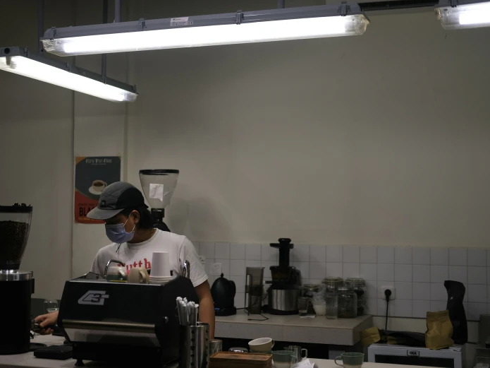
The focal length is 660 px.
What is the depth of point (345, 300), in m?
4.652
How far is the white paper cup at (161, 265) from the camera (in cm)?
277.3
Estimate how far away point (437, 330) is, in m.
4.148
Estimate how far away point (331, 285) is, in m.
4.805
